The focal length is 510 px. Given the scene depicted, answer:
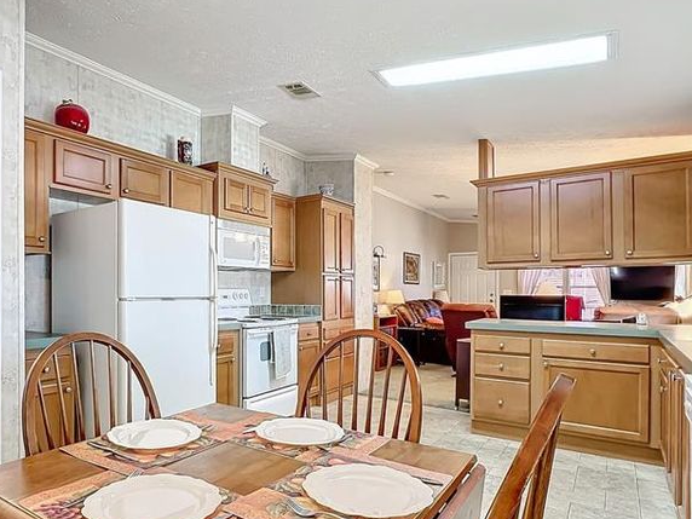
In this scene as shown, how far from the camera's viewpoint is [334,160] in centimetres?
613

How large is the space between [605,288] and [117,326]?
7.02 meters

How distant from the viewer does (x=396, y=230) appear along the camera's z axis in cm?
910

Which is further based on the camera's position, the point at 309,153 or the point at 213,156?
the point at 309,153

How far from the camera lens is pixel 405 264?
31.2ft

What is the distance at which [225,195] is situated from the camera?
417 cm

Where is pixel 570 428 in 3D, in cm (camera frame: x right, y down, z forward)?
(161, 127, 404)

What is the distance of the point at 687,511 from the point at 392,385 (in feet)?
12.0

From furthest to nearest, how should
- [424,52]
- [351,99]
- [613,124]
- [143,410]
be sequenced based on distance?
[613,124]
[351,99]
[424,52]
[143,410]

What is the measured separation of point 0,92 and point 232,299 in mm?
3045

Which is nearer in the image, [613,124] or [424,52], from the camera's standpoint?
[424,52]

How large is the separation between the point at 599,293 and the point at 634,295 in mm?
4111

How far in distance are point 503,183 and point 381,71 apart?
173 cm

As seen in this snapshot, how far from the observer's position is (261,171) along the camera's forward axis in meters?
5.16

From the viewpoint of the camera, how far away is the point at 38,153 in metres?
2.64

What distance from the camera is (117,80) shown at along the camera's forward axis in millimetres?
3554

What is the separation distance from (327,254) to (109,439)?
418 cm

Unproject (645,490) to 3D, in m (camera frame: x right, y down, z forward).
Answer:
(1.72, 1.38, 3.27)

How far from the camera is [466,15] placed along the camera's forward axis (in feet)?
10.0

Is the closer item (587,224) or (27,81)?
(27,81)

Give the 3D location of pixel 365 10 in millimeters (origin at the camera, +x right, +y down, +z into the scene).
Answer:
(74, -1349, 2930)

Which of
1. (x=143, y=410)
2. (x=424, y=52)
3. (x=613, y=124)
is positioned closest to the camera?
(x=143, y=410)

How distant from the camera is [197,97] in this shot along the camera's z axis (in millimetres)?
4067
